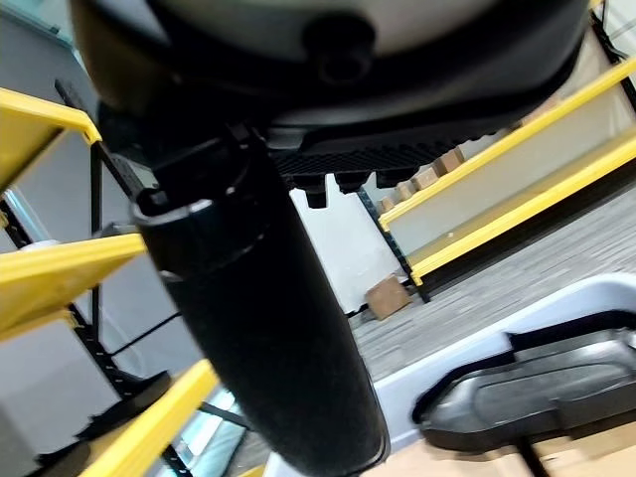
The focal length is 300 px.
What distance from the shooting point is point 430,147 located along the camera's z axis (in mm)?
72

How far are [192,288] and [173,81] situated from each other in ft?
0.125

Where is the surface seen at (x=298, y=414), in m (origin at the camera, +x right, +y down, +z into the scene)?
(-0.004, 0.040, 0.072)

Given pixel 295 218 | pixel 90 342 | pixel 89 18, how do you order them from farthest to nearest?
pixel 90 342, pixel 295 218, pixel 89 18

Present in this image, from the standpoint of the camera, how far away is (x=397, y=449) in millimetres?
424

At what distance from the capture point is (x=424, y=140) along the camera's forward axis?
0.069 m

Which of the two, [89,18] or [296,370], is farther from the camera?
[296,370]

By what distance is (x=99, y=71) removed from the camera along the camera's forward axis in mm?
51

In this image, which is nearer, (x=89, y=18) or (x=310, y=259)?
(x=89, y=18)

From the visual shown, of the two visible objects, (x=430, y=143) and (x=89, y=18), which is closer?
(x=89, y=18)

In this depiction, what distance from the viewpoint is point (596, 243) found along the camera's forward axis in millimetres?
1205

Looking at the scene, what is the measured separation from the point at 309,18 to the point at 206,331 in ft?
0.201

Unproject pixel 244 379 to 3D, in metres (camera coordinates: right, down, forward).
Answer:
(-0.016, 0.030, 0.068)

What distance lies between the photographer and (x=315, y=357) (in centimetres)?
6.8

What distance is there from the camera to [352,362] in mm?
74

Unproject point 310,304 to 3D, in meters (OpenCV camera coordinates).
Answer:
(-0.001, 0.012, 0.065)

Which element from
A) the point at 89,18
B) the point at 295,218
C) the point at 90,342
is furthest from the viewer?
the point at 90,342

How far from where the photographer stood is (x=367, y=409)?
0.260ft

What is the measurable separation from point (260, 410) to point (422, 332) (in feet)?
4.924

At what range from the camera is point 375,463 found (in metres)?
0.085

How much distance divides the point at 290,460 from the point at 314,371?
0.031 metres
